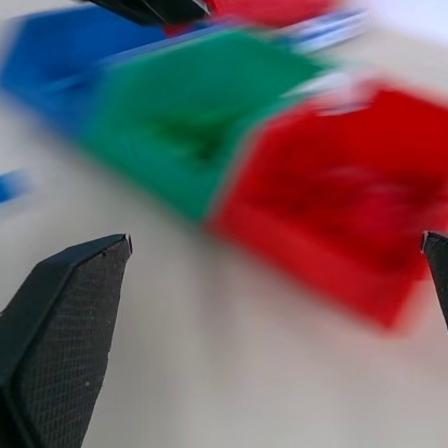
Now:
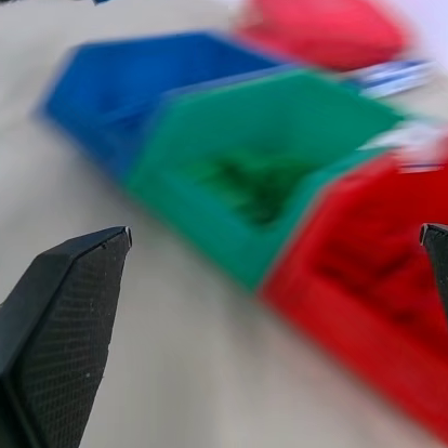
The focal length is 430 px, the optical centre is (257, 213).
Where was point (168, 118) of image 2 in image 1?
[111, 82]
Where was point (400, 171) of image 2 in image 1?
[318, 114]
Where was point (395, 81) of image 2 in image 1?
[327, 34]
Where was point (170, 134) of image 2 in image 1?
[114, 97]
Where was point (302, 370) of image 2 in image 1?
[245, 284]
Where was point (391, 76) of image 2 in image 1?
[323, 29]
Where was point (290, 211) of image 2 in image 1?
[224, 154]
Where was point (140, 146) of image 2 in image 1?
[88, 110]
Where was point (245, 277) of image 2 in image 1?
[191, 214]
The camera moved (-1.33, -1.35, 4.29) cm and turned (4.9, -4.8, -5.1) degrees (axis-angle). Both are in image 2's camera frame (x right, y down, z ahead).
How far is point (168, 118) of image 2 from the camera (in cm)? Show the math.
In image 1: (111, 82)
Lens distortion: small
Corrected for the turn = (111, 82) rotated by (-4.9, 4.8, 5.1) degrees = (163, 114)
Disparity in x = 163 - 168 = -5 px, too small to triangulate
Estimated depth ≈ 26.8 cm
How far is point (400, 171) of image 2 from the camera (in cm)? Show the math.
In image 1: (318, 114)
Lens distortion: small
Corrected for the turn = (318, 114) rotated by (-4.9, 4.8, 5.1) degrees = (361, 158)
Disparity in x = 361 - 400 = -39 px
Pixels from centre = 361 - 257 = 104 px
Depth = (focal length × move right - pixels from centre × move ahead) / disparity = (430 × (-1.33) - 104 × 4.29) / (-39) = (-571.9 - 446.16) / (-39) = -1018.06 / (-39) = 26.1 cm
